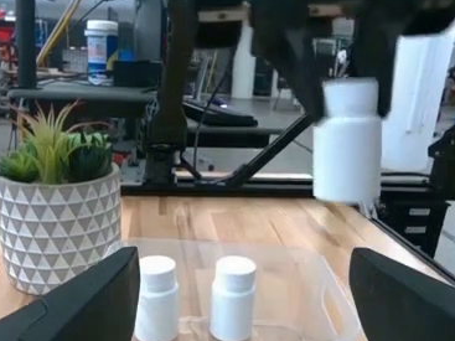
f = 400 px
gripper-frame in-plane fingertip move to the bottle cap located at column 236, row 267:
right by 0.5 inches, down by 5.4 inches
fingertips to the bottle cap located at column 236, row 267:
10.9 inches
